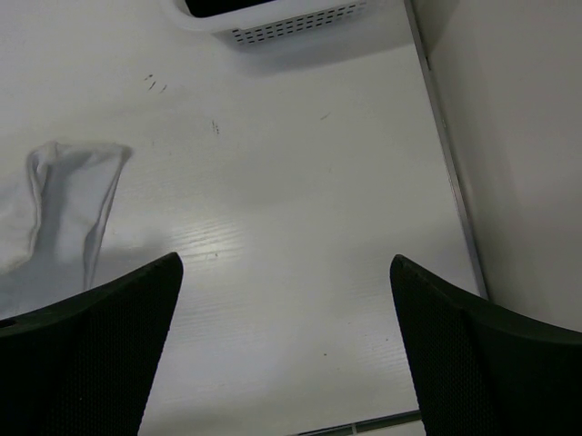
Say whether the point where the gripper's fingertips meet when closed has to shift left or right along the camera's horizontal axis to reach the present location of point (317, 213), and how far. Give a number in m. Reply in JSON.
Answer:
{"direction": "right", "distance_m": 0.026}

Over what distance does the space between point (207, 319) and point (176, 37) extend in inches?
12.38

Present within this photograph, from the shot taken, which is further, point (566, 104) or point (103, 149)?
point (103, 149)

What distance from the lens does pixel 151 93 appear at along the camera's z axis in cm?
39.6

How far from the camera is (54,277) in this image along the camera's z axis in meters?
0.387

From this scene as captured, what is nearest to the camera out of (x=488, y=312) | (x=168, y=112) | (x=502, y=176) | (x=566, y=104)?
(x=488, y=312)

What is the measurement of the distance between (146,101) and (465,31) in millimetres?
337

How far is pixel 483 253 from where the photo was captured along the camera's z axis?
0.395 meters

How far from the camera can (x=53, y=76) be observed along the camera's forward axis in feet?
1.325

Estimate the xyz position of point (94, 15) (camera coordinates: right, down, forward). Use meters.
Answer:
(-0.237, -0.231, 0.408)

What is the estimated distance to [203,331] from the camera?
37.5cm

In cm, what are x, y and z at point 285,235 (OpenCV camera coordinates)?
(-1.5, 2.1, 37.8)

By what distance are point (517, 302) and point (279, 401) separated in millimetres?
261

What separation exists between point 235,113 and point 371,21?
0.182 meters

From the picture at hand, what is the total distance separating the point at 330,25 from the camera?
0.387 metres

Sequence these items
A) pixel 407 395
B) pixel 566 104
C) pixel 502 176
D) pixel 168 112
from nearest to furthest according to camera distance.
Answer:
pixel 566 104 < pixel 502 176 < pixel 407 395 < pixel 168 112

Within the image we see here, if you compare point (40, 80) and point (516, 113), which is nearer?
point (516, 113)

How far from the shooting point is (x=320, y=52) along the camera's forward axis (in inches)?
15.37

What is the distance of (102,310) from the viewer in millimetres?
89

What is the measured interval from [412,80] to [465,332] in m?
0.357

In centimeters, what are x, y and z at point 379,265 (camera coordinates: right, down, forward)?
(8.4, 5.2, 37.1)

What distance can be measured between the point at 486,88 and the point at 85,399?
0.366 m

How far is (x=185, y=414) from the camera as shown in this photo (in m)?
0.371

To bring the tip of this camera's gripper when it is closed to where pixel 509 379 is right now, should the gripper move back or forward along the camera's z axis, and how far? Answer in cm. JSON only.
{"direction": "back", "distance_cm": 8.5}

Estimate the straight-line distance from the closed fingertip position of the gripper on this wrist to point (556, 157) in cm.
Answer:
23.5

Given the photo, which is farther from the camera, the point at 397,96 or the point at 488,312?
the point at 397,96

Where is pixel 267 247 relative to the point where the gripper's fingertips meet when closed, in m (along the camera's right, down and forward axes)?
(-0.027, 0.015, 0.229)
